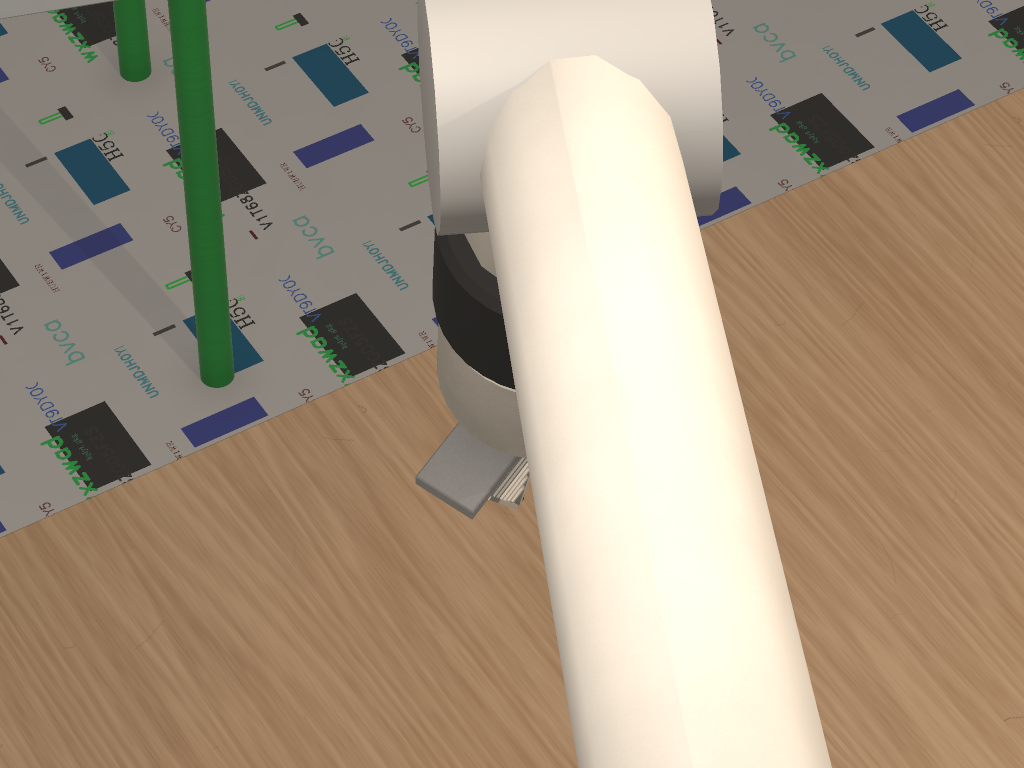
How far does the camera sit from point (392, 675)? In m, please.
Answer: 1.7 m
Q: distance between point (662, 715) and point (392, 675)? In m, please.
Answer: 0.9 m
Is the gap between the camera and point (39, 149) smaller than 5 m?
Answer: yes
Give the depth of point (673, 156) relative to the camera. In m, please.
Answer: 1.1 m
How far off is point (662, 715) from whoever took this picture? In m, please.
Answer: 0.9 m
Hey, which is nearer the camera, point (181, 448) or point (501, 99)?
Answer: point (501, 99)
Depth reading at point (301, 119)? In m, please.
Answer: 3.3 m
